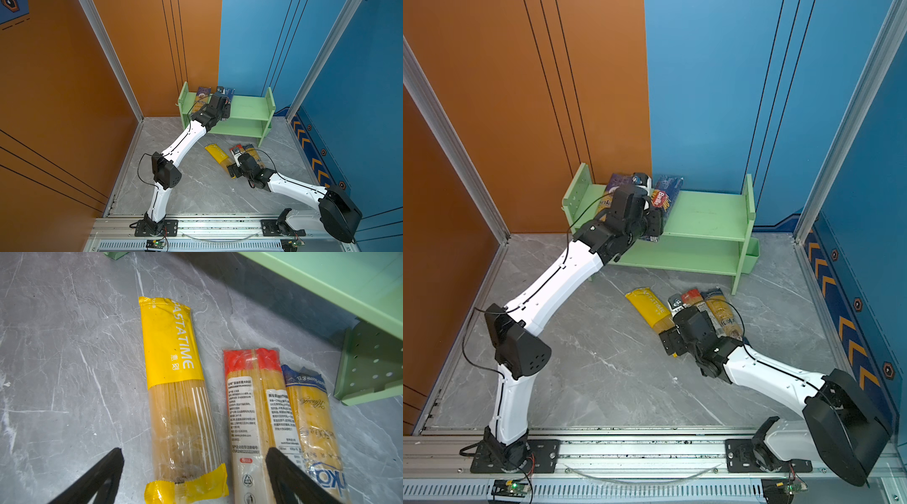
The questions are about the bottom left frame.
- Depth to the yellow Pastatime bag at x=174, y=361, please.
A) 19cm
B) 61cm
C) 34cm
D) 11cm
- A
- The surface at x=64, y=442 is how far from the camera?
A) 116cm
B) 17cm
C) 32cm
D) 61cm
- B
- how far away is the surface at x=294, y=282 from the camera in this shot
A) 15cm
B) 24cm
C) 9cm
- A
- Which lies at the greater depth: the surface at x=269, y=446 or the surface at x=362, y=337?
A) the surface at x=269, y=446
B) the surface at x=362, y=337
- B
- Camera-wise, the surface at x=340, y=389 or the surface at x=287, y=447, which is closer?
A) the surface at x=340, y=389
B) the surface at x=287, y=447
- B
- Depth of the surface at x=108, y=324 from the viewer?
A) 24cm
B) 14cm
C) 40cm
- A
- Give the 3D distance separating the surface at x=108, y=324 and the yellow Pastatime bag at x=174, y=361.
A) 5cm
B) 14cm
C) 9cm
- B
